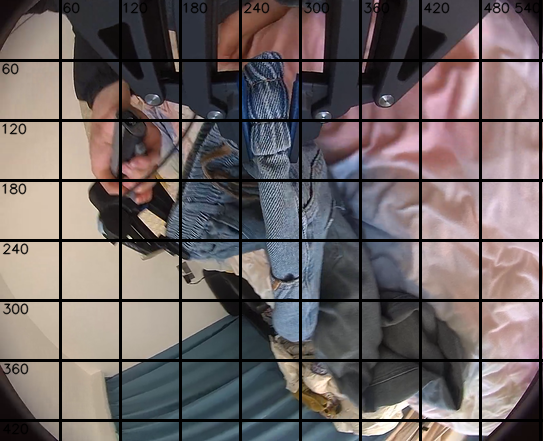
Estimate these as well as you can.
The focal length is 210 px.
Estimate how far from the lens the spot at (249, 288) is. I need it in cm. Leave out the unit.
111

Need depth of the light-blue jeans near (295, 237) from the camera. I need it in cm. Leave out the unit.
12

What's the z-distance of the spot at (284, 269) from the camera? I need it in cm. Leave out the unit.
13

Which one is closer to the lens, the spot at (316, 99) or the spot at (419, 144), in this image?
spot at (316, 99)

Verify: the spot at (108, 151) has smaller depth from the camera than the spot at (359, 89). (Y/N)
N.

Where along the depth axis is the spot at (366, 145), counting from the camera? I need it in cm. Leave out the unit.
18

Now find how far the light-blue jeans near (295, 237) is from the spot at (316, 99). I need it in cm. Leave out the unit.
8

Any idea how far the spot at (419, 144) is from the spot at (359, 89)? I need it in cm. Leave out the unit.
11

